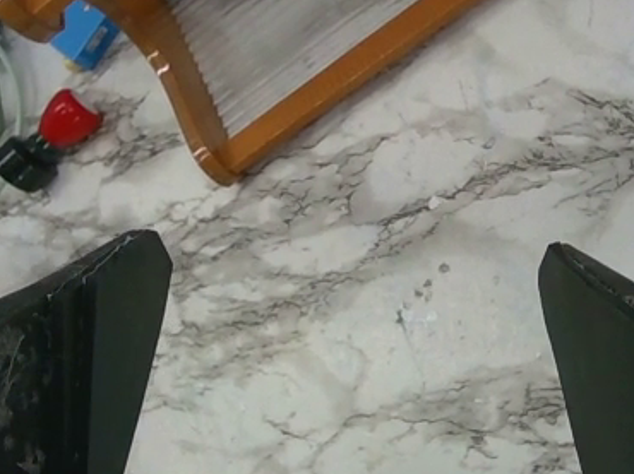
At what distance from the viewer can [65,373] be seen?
11.0cm

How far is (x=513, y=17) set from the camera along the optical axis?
370 millimetres

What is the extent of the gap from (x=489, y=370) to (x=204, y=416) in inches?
6.76

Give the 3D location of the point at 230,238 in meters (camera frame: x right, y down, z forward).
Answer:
(-0.053, 0.000, 0.429)

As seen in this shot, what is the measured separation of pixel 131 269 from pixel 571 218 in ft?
0.838

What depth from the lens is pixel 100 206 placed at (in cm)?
48.9

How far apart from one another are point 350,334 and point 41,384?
0.281 metres

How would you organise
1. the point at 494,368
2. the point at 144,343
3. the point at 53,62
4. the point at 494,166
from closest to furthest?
1. the point at 144,343
2. the point at 494,368
3. the point at 494,166
4. the point at 53,62

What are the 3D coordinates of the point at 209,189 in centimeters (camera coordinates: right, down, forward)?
(-6.9, -3.2, 44.5)

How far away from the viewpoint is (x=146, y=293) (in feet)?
0.484

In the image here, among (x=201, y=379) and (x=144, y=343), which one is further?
(x=201, y=379)

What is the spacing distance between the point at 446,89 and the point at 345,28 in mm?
85

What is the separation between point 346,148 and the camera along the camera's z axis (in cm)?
40.4

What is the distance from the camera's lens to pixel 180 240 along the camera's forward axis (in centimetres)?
44.7

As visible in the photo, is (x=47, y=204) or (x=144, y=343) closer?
(x=144, y=343)

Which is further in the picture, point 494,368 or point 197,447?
point 197,447

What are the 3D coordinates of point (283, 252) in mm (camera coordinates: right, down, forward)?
(-19, 9, 409)

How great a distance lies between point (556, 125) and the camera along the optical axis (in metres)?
0.346

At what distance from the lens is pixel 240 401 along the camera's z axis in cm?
40.0

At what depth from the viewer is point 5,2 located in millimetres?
304

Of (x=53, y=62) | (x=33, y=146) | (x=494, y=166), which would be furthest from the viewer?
(x=53, y=62)

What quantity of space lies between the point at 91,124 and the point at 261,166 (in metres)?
0.147

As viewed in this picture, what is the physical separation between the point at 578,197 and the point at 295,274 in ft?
0.544
